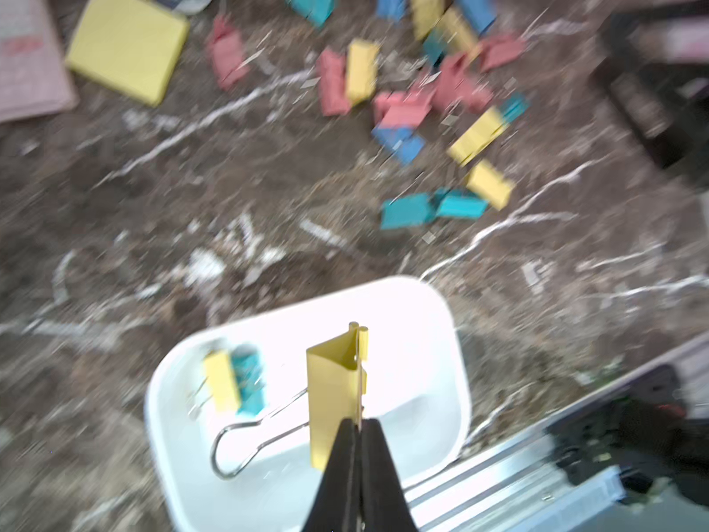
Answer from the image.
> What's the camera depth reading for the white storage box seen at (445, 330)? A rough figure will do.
approximately 26 cm
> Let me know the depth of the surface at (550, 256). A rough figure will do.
approximately 36 cm
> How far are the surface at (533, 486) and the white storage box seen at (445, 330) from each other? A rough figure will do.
approximately 24 cm
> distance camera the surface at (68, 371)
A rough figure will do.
approximately 27 cm
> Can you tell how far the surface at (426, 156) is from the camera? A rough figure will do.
approximately 33 cm
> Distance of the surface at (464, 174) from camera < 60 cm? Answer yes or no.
yes
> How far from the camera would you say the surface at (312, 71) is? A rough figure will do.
approximately 31 cm
